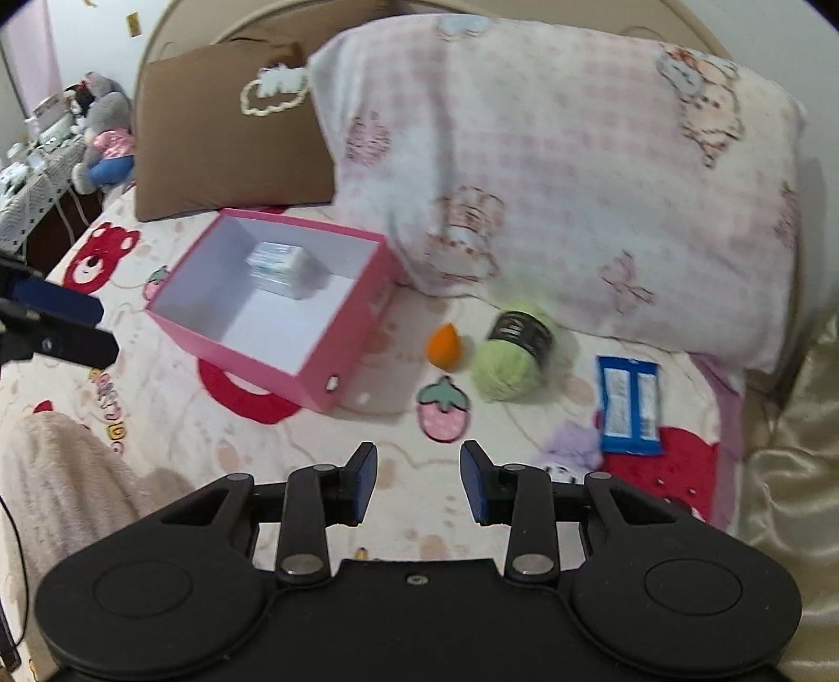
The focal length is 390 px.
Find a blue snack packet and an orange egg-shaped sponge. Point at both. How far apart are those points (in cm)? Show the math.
Blue snack packet: pixel (628, 404), depth: about 36.6 cm
Orange egg-shaped sponge: pixel (444, 343), depth: about 41.0 cm
Difference across the image: about 20.2 cm
Depth difference = 41.0 - 36.6 = 4.4 cm
Distance = sqrt(difference across the image^2 + depth difference^2) = sqrt(20.2^2 + 4.4^2) = 20.7 cm
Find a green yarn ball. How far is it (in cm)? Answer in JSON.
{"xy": [512, 349], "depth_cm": 36.1}
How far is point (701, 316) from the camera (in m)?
0.34
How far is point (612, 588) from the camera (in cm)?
4.6
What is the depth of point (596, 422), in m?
0.38
